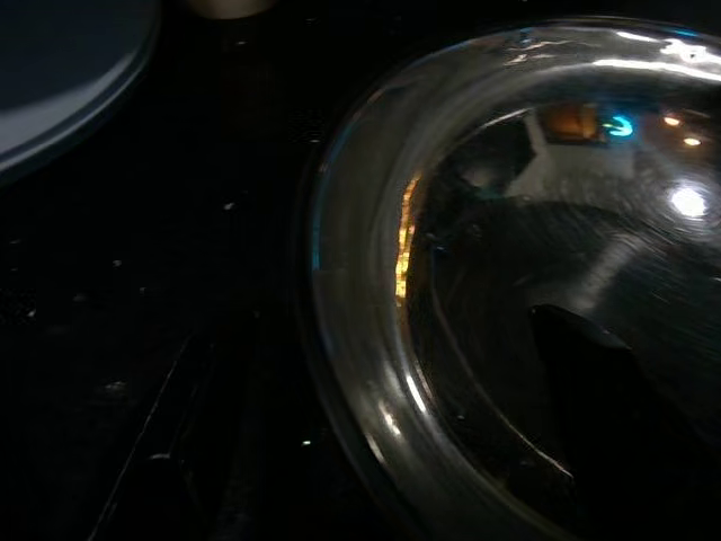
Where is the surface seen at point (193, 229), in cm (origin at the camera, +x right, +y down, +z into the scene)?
(-6.4, -1.5, 17.6)

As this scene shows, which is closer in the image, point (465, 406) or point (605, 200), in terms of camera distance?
point (465, 406)

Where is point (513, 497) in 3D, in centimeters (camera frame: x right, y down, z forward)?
(3.2, 4.7, 9.3)

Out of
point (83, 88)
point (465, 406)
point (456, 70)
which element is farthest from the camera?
point (83, 88)

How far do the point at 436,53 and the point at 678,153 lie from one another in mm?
92

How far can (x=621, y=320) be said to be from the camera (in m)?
0.134

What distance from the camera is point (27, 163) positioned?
0.605ft

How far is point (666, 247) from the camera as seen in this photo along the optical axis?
14.7cm

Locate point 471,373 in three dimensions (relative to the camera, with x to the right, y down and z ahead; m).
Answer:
(0.030, 0.028, 0.122)

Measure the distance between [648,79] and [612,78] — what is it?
1.2 cm

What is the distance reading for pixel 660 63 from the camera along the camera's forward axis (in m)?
0.153

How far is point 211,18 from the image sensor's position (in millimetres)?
259

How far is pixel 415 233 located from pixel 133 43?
181 millimetres

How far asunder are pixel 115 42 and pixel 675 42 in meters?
0.234

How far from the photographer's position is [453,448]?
0.097 metres

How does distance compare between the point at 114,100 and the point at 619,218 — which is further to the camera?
the point at 114,100

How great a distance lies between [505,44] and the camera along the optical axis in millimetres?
150

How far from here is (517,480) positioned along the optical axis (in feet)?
0.340

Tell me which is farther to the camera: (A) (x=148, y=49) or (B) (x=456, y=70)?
(A) (x=148, y=49)

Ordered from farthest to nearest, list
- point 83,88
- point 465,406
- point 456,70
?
point 83,88 → point 456,70 → point 465,406

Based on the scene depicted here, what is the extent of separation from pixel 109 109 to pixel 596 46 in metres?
0.198

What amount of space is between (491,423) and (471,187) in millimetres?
76

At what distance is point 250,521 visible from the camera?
11.4 centimetres
